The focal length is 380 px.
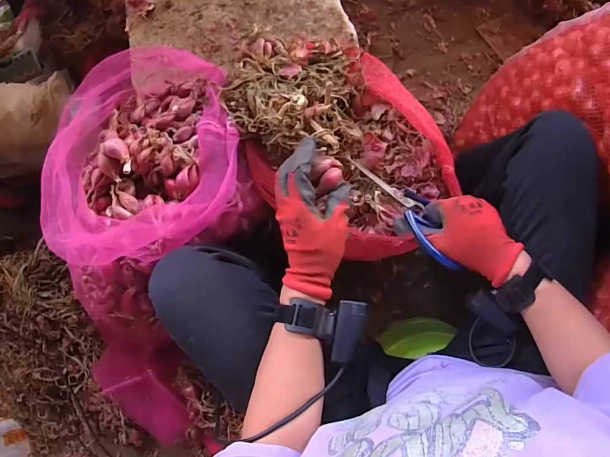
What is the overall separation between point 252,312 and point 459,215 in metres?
0.25

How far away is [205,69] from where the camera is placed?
585 mm

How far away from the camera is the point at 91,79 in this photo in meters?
0.52

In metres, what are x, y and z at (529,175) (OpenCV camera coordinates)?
(0.287, -0.062, 0.418)

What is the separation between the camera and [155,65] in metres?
0.67

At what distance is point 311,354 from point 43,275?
34.17 inches

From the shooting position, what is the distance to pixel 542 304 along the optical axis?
1.105ft

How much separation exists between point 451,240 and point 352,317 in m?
0.14

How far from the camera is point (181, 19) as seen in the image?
69.4 centimetres

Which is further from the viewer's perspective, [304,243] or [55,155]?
[55,155]

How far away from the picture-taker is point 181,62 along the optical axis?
1.956ft

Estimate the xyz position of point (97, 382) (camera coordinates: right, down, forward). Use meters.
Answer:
(-0.544, 0.424, 0.839)

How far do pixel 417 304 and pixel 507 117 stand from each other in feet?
1.57

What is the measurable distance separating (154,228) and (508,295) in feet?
1.49

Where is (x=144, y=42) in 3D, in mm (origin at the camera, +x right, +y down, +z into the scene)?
(-355, -409, 710)

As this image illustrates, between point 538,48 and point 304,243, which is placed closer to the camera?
point 304,243

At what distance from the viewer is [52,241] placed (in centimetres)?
43.8

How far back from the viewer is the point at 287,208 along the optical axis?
15.99 inches

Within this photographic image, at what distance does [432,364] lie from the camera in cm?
42.4

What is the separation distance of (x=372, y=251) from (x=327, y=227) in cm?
16.3
